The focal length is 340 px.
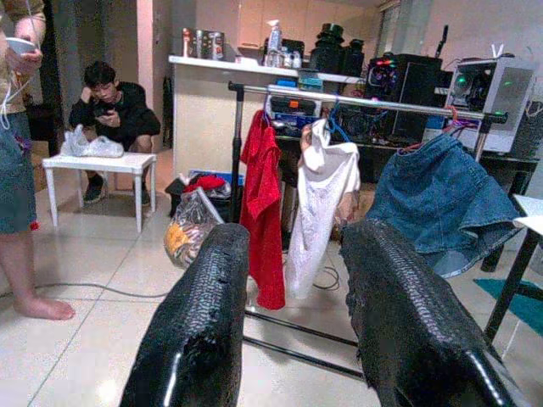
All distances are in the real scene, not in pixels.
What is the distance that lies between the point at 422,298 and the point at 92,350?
1.292 m

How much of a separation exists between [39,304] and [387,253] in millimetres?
1460

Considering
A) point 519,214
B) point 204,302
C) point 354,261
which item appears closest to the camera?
point 204,302

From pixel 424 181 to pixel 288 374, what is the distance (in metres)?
0.723

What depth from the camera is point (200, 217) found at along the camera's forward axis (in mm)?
1636

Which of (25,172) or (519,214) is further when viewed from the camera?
(25,172)

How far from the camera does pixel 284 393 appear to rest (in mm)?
1027

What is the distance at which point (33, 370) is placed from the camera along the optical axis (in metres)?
1.018

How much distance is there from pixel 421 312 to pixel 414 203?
98.0cm

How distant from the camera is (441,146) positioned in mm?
895

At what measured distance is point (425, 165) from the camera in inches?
36.73

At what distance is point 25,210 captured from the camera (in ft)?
3.549

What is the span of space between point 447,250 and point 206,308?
0.961 metres

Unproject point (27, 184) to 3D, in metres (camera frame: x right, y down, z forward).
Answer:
(-0.773, -0.049, 1.074)

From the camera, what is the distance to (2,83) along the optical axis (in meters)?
0.988

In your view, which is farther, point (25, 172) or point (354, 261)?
point (25, 172)

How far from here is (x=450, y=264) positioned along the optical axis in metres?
0.894

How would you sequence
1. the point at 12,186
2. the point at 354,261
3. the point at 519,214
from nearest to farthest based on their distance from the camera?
the point at 354,261 < the point at 519,214 < the point at 12,186

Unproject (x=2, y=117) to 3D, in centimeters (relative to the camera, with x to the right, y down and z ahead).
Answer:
(-77.4, -23.6, 98.0)

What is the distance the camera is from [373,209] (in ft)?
3.666

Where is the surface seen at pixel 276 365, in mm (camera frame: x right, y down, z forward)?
(8, 541, 1126)

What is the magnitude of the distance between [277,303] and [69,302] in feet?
2.650

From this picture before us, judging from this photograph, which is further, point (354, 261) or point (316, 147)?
point (316, 147)
